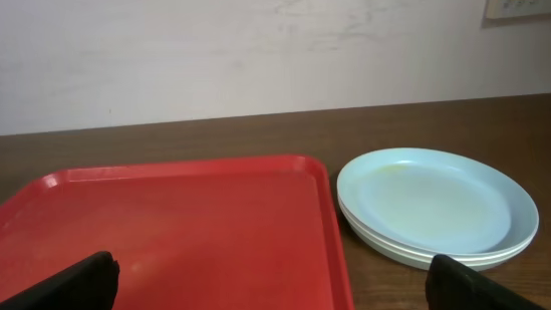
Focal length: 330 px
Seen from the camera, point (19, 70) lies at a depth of 58.5 centimetres.
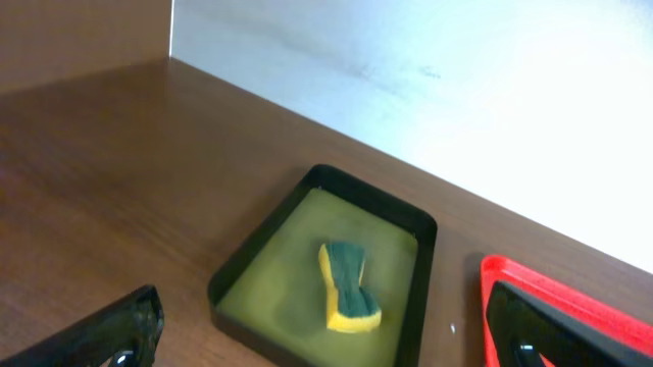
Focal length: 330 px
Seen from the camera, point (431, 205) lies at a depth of 55.3 centimetres.
